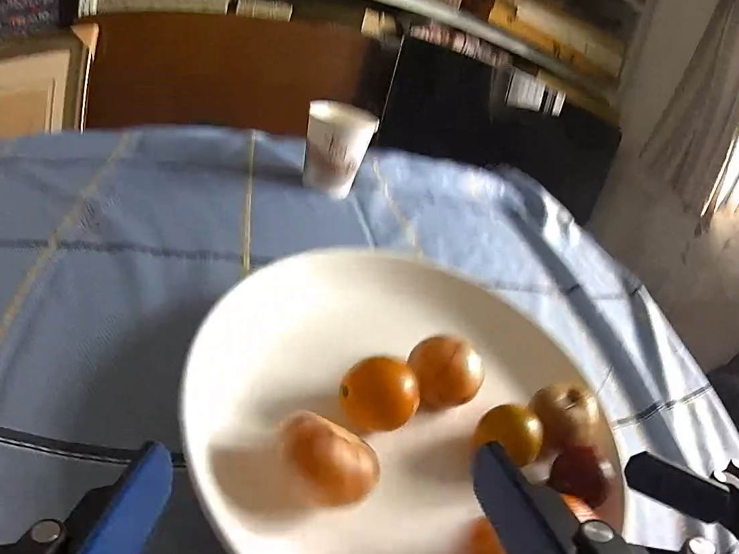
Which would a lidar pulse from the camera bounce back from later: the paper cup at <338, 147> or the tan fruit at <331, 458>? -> the paper cup
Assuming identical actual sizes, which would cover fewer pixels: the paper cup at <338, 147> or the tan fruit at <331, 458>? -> the paper cup
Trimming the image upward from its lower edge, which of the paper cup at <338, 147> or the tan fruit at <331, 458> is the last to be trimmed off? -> the paper cup
